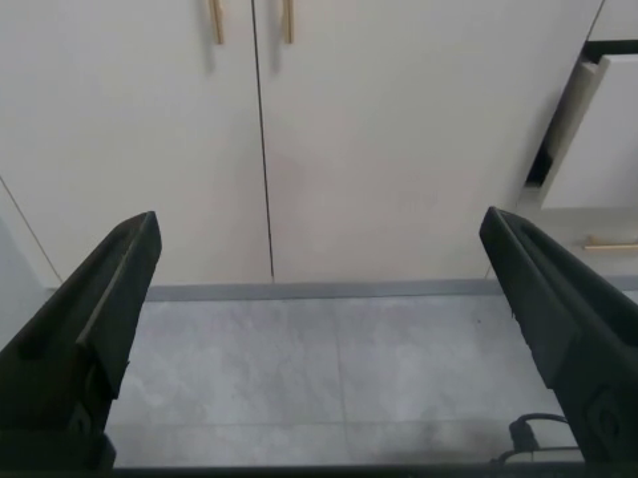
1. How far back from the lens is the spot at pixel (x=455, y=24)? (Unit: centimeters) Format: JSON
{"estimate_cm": 54.4}
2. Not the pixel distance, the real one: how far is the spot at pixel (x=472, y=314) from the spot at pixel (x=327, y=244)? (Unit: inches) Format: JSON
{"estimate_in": 15.1}
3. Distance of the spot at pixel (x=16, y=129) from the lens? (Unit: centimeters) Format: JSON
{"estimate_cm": 57.9}
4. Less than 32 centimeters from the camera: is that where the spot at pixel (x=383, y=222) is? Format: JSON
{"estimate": false}
